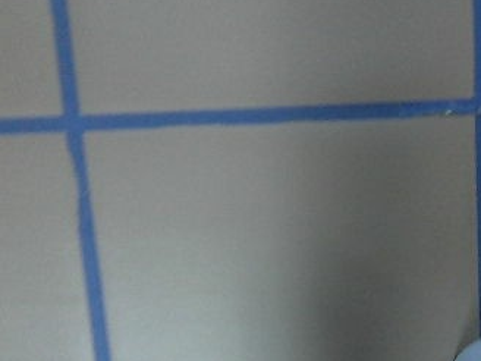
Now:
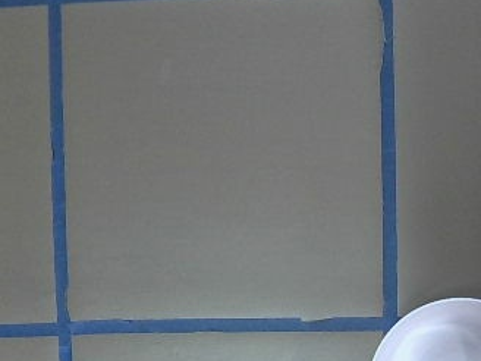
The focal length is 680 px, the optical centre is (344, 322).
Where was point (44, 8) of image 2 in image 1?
out of view
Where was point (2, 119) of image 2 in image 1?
out of view
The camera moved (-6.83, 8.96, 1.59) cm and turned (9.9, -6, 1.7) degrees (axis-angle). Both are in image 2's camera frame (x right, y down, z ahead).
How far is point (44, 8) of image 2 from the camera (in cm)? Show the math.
Match in image 1: out of view, so can't triangulate
Estimated depth ≈ 49.3 cm
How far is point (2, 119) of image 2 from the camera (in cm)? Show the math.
Match in image 1: out of view, so can't triangulate
Estimated depth ≈ 50.0 cm
